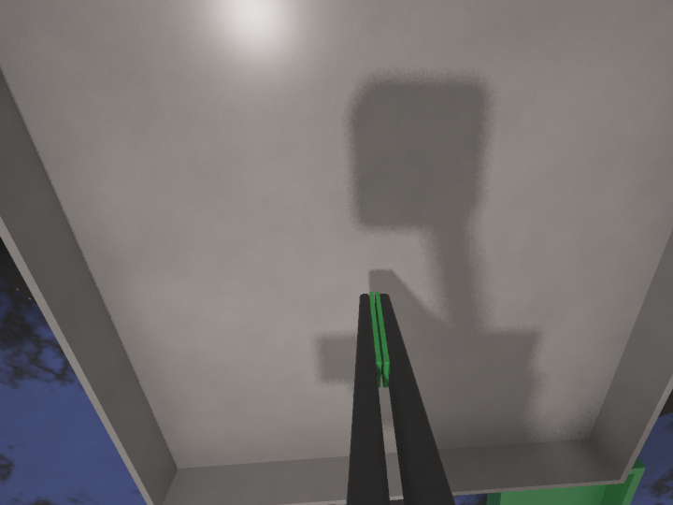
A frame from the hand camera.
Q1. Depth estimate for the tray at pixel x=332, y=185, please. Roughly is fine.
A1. about 0.13 m

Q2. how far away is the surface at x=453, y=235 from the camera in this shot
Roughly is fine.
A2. about 0.14 m

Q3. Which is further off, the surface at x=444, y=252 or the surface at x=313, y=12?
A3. the surface at x=444, y=252

